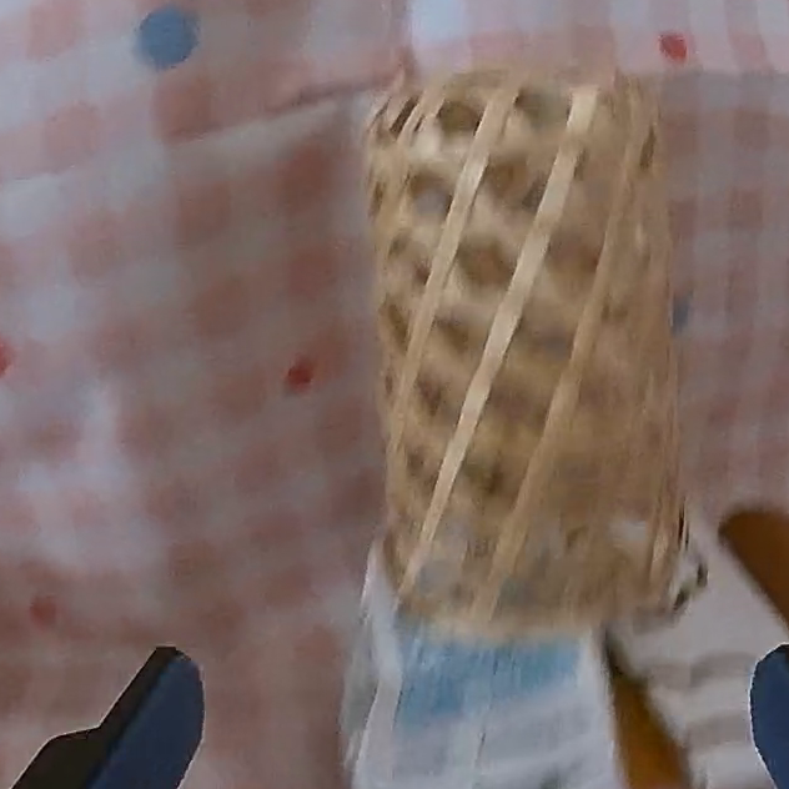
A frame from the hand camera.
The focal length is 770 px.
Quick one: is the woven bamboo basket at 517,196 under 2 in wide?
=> No
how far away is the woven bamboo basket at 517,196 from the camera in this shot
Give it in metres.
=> About 0.148 m
